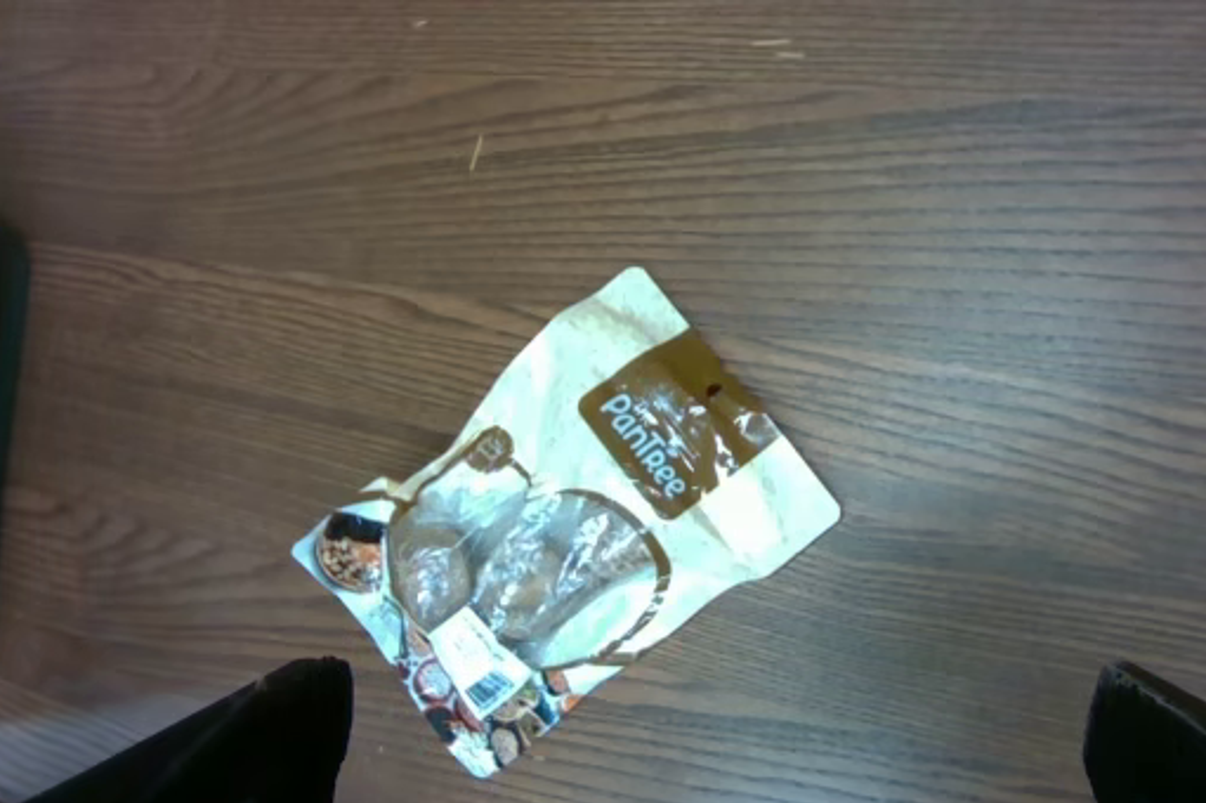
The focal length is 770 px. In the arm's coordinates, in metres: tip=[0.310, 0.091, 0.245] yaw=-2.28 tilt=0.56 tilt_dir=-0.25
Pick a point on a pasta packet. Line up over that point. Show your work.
Pasta packet: at (621, 494)
Spot straight below the gripper: (869, 536)
Offset right in the picture ≈ -0.109 m
Offset up in the picture ≈ 0.018 m
Picture right, in the arm's axes = (cos(yaw), sin(yaw)) = (cos(-2.28), sin(-2.28)) = (-0.651, -0.759)
Picture up, in the arm's axes = (-sin(yaw), cos(yaw)) = (0.759, -0.651)
Move = offset right · picture right + offset up · picture up = -0.109 · (-0.651, -0.759) + 0.018 · (0.759, -0.651) = (0.085, 0.071) m
Target = tip + move = (0.310, 0.091) + (0.085, 0.071) = (0.395, 0.162) m
Length of the move = √(0.085² + 0.071²) = 0.111 m
Already lined up (within 0.02 m)? 0.111 ≥ 0.02, so no
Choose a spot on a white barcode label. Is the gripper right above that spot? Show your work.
White barcode label: at (487, 671)
Spot straight below the gripper: (869, 536)
Offset right in the picture ≈ -0.181 m
Offset up in the picture ≈ -0.068 m
Picture right, in the arm's axes = (cos(yaw), sin(yaw)) = (cos(-2.28), sin(-2.28)) = (-0.651, -0.759)
Picture up, in the arm's axes = (-sin(yaw), cos(yaw)) = (0.759, -0.651)
Move = offset right · picture right + offset up · picture up = -0.181 · (-0.651, -0.759) + (-0.068) · (0.759, -0.651) = (0.066, 0.182) m
Target = tip + move = (0.310, 0.091) + (0.066, 0.182) = (0.376, 0.273) m
Length of the move = √(0.066² + 0.182²) = 0.194 m
Lined up (within 0.02 m)? 0.194 ≥ 0.02, so no
